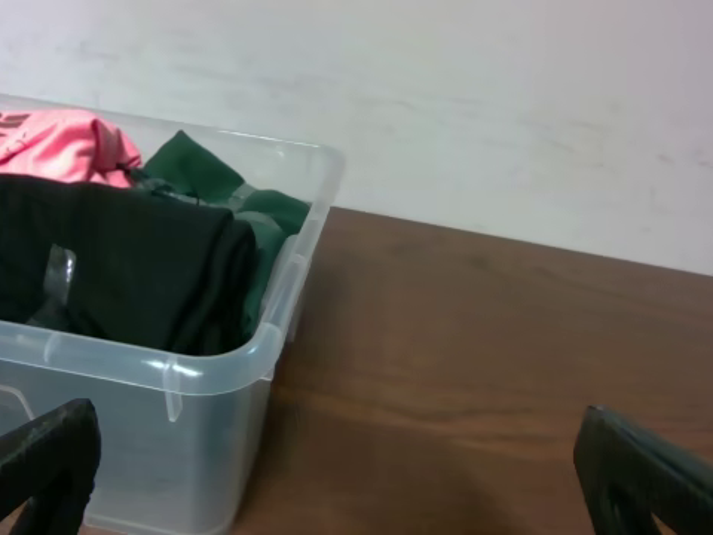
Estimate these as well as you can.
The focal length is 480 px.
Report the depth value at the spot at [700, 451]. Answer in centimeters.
From the lens, the spot at [700, 451] is about 34.8 cm away.
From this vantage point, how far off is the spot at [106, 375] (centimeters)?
The spot at [106, 375] sits 16.7 cm from the camera.
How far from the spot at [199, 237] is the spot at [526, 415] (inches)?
The real-world distance between the spot at [526, 415] and the spot at [199, 237] is approximately 10.3 in.
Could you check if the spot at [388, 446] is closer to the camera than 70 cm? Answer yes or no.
yes
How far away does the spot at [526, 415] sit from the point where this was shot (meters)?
Relative to the camera, the spot at [526, 415] sits at a depth of 0.353 m.
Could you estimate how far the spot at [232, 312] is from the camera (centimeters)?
The spot at [232, 312] sits 24.2 cm from the camera.
